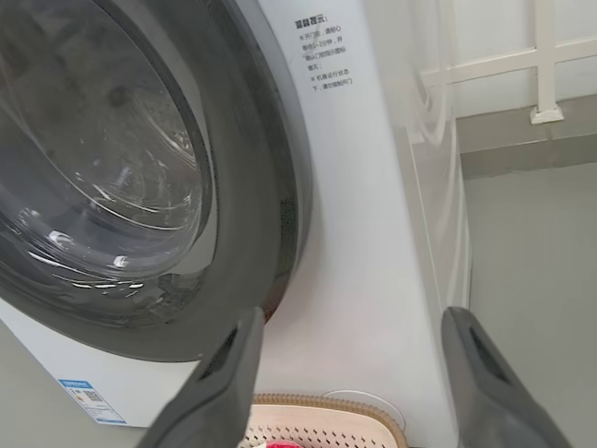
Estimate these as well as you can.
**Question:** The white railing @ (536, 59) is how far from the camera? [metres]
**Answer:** It's roughly 1.142 m from the lens.

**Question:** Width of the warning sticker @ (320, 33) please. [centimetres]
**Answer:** Around 3.3 cm across.

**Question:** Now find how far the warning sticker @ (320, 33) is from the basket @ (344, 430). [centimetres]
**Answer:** Roughly 41.8 cm in a straight line.

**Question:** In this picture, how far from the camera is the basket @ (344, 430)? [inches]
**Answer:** Roughly 21.3 in from the viewpoint.

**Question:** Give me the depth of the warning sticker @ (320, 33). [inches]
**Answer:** Roughly 12.1 in.

